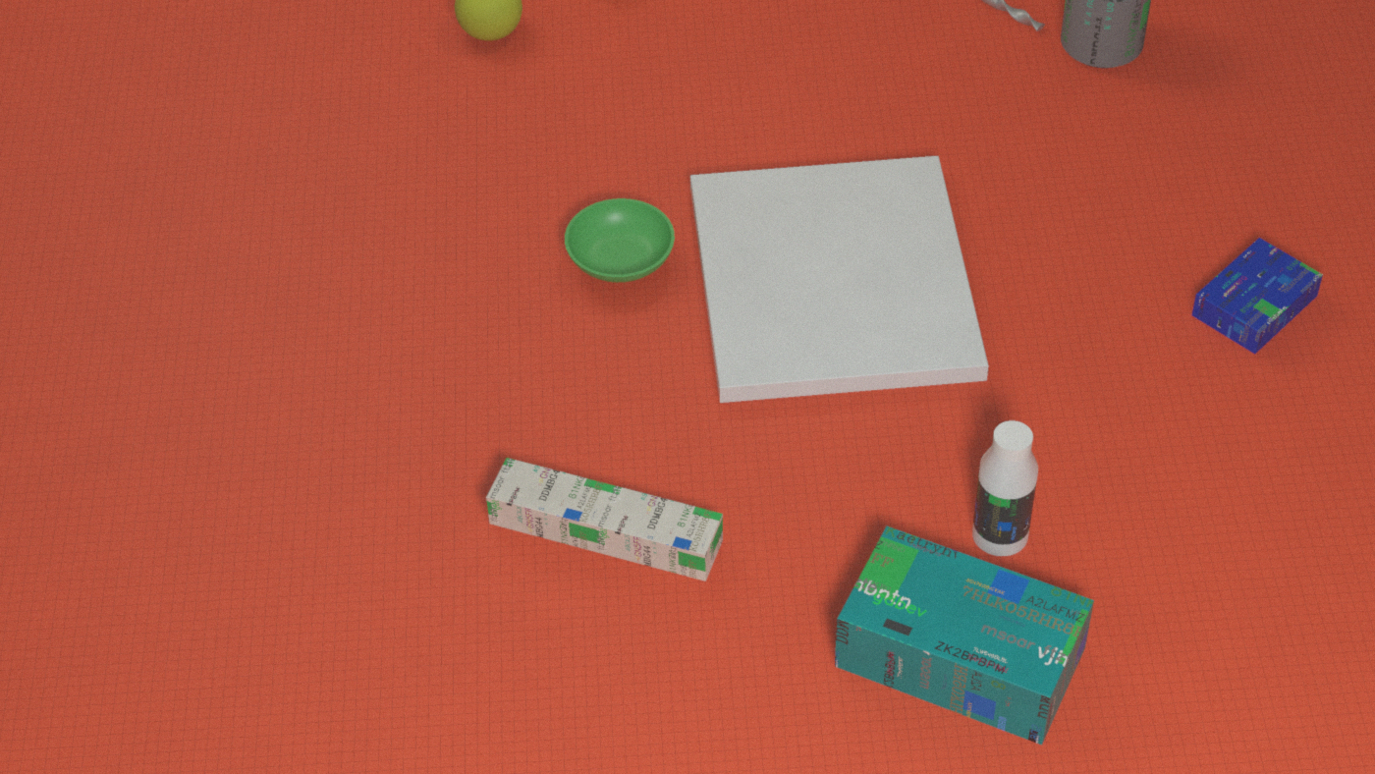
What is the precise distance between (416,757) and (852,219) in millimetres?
649

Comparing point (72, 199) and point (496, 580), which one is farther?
point (72, 199)

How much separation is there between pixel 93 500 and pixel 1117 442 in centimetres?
84.8

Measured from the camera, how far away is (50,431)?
79.77 inches

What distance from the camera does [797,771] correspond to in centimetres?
179.5

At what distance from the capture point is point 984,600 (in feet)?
5.955

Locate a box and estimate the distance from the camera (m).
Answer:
[605,519], 1.909 m

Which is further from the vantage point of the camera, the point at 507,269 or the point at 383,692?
the point at 507,269

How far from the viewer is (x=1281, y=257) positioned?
209.6cm

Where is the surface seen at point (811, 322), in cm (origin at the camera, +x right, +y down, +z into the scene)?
(10.7, -5.5, 206.6)

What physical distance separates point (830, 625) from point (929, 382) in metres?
0.265

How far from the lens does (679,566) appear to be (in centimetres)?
190.8

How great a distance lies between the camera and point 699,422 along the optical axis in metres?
2.021

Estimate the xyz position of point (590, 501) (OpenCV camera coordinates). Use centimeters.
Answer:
(-7.7, 9.2, 192.1)

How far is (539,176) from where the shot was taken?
2.220 meters

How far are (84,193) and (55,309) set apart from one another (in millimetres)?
146

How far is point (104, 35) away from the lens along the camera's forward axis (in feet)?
7.744
